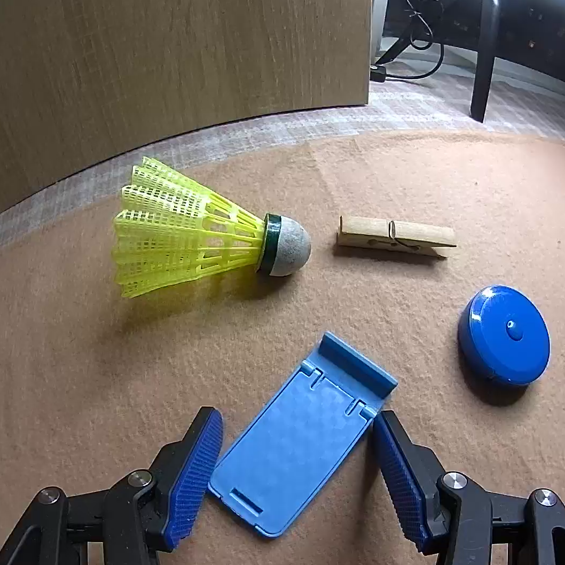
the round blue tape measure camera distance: 12.6 centimeters
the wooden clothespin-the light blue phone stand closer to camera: the light blue phone stand
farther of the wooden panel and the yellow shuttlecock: the wooden panel
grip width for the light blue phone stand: 3.6 centimeters
